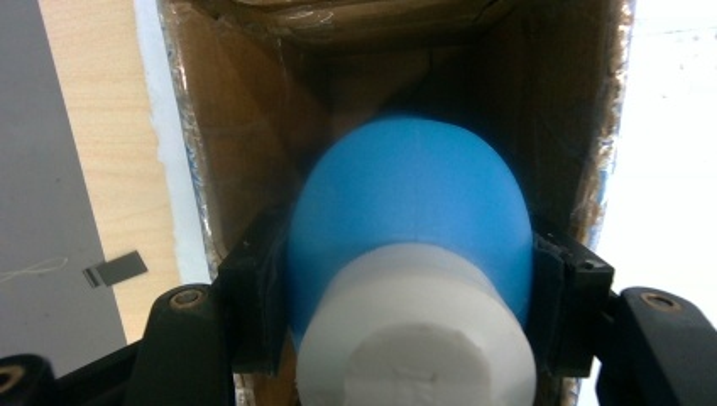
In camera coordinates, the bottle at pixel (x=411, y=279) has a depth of 2.4 inches.
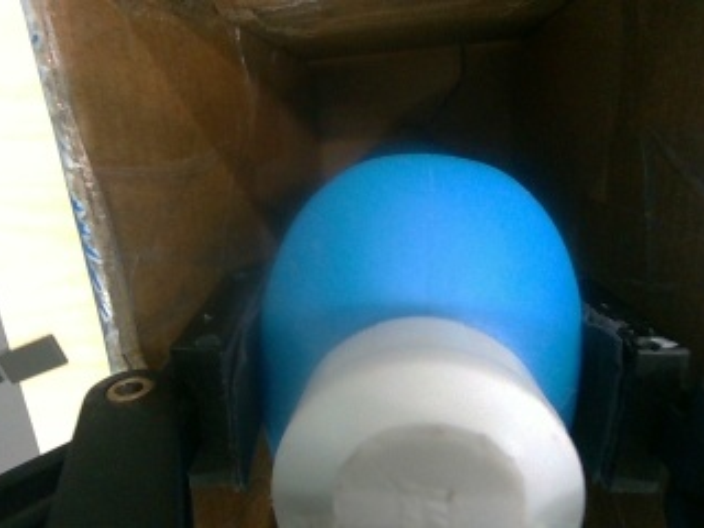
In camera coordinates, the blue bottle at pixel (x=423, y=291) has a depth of 2.8 inches.
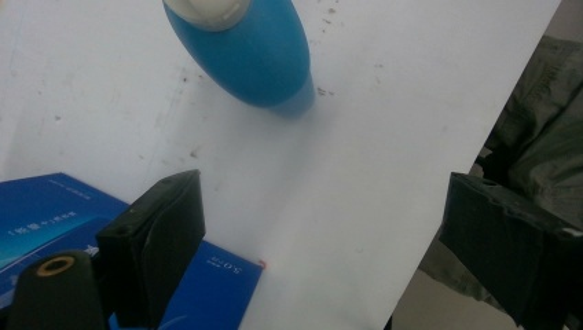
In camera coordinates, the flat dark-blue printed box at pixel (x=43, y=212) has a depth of 9.7 inches.
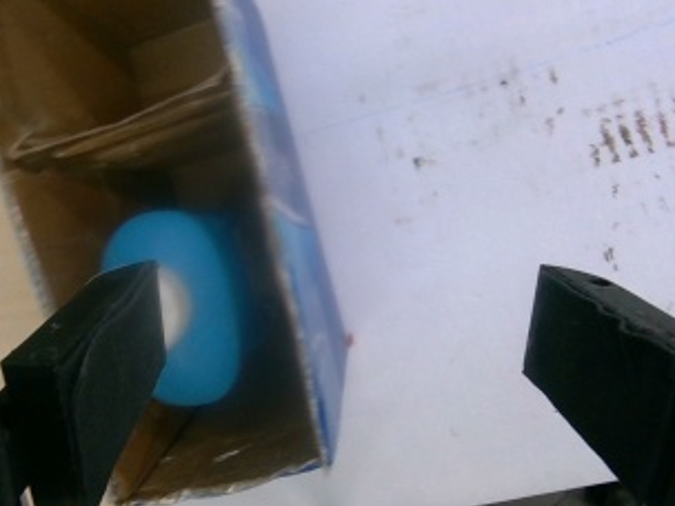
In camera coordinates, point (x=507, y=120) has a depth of 13.1 inches.
